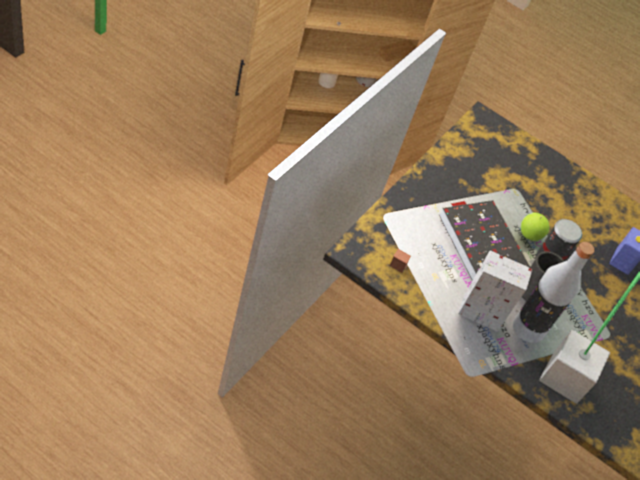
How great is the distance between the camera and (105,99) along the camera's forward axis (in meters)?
3.395

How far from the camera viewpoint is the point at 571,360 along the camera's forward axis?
6.046 ft

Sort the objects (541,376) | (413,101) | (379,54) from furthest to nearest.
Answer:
(379,54) → (413,101) → (541,376)

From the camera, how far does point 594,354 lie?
1.864m

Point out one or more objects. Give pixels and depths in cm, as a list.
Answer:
- bottle [551, 296]: 184.4 cm
- box [495, 291]: 188.1 cm

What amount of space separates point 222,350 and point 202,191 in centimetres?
65.7

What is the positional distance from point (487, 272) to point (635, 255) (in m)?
0.470

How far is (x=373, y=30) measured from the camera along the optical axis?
3034mm

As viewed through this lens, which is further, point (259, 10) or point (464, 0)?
point (464, 0)

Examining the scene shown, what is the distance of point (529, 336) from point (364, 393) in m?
0.986

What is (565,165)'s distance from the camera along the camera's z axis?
234.5 cm

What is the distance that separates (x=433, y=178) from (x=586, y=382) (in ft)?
2.113

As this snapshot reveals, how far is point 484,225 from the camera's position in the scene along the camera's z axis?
2.121 m

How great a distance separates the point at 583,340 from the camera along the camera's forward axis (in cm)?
188.1

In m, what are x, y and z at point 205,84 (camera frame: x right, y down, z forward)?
(-0.455, -0.618, 3.553)

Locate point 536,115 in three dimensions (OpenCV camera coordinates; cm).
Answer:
(93.1, -53.5, 384.2)

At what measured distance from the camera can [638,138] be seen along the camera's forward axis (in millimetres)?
3886

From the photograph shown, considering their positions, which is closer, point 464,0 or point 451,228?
point 451,228
